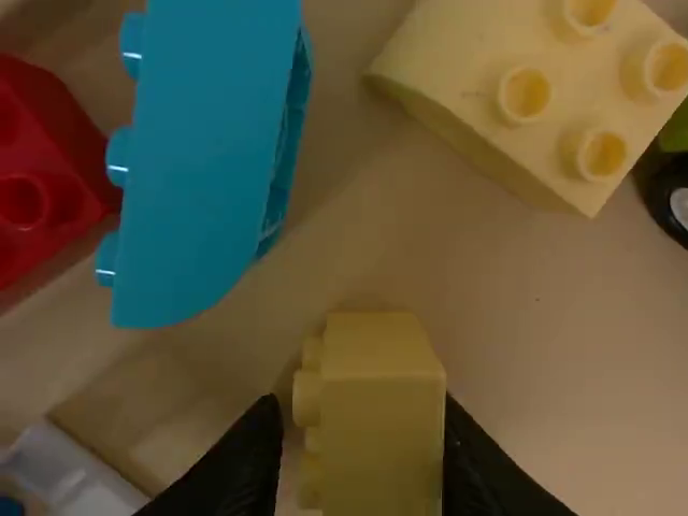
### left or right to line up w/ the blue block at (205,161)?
Left, judging by the image.

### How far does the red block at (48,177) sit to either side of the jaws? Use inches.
Maybe 2.0 inches to the left.

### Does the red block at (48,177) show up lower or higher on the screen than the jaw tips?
The red block at (48,177) is higher in the image.

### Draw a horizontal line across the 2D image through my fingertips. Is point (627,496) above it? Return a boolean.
False.

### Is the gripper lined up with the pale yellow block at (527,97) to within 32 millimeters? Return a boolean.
false

